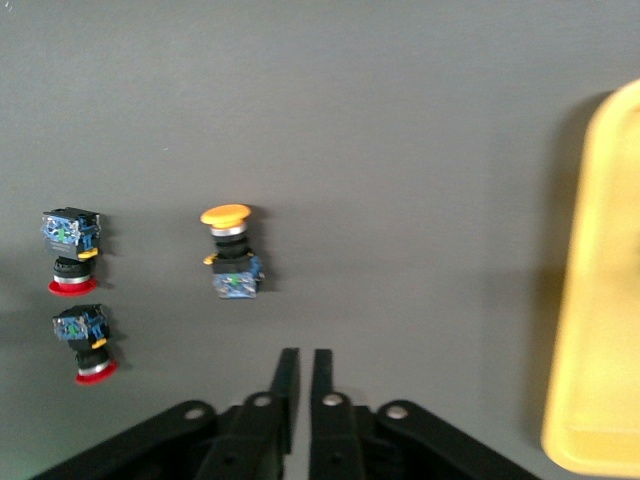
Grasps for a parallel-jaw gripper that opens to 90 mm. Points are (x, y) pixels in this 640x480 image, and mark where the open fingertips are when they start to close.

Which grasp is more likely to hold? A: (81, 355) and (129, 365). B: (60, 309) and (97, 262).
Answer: A

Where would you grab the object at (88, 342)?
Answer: [[80, 299], [127, 369]]

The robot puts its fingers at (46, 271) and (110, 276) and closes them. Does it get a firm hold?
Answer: Yes

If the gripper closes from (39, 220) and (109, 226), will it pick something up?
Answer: Yes

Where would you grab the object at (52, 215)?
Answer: [[52, 256], [111, 243]]

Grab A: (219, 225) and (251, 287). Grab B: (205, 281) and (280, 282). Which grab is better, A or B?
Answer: B

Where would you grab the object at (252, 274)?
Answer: [[200, 250], [267, 249]]

